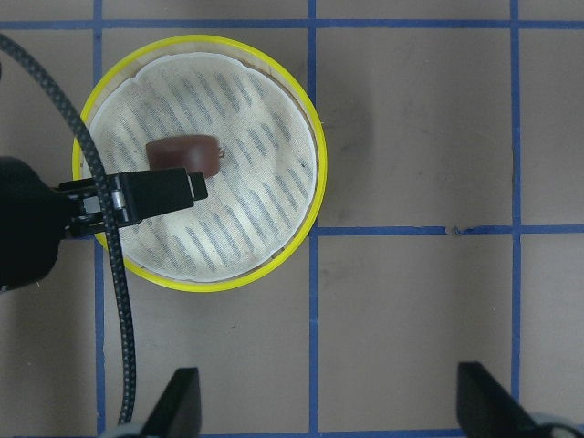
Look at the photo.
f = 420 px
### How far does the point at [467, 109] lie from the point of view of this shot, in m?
I'd say 0.485 meters.

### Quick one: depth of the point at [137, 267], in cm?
Maybe 37.9 centimeters.

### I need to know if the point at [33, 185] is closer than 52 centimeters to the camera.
Yes

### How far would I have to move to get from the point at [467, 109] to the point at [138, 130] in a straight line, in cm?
The distance is about 36.0 centimeters.

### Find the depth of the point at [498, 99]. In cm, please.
That's 48.5 centimeters.

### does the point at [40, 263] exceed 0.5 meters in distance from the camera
No

